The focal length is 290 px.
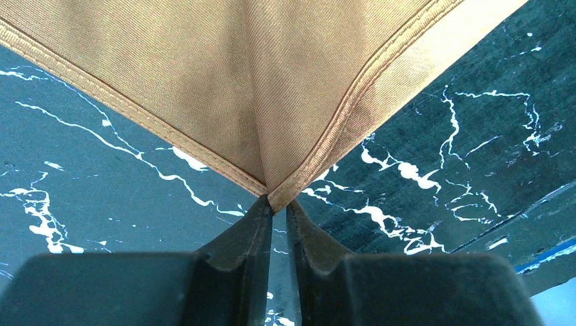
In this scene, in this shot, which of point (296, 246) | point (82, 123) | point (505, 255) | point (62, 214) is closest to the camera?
point (296, 246)

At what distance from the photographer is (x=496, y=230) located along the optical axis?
199 mm

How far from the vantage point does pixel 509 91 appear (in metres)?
0.131

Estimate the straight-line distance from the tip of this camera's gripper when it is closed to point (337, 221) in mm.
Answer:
47

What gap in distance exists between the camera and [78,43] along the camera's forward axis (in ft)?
0.326

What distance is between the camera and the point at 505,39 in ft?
0.383

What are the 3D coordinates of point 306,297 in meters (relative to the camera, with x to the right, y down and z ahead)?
(0.005, 0.025, 0.055)

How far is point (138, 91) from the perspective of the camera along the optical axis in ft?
0.363

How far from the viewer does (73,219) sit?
0.156 m

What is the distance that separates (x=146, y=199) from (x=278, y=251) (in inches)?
3.38

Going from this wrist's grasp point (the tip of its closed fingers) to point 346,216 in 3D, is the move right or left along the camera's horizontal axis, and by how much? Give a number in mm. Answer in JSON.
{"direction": "right", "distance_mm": 40}

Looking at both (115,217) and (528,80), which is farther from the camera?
(115,217)

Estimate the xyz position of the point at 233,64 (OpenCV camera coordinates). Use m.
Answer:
(-0.019, -0.038, 0.110)

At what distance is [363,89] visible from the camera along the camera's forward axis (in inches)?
4.62

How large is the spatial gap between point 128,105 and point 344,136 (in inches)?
3.49

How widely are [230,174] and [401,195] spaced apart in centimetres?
9.7

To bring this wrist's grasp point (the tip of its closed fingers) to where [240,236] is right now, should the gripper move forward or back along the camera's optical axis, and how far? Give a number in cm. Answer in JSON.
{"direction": "back", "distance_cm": 5.8}

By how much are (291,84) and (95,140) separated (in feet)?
0.293

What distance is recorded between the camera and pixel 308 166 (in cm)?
13.2

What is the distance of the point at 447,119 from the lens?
13.8 cm

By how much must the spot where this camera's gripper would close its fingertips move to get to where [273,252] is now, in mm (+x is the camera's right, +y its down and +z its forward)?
(-4, 39, 40)

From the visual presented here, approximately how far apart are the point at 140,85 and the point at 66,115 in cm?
3.8

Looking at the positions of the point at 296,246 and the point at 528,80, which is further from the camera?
the point at 528,80

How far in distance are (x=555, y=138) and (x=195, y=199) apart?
19.0 centimetres

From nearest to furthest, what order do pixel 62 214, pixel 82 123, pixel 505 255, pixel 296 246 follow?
pixel 296 246, pixel 82 123, pixel 62 214, pixel 505 255

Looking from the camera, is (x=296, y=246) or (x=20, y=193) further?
(x=20, y=193)

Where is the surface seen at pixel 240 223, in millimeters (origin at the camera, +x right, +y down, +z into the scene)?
(-15, 20, 104)
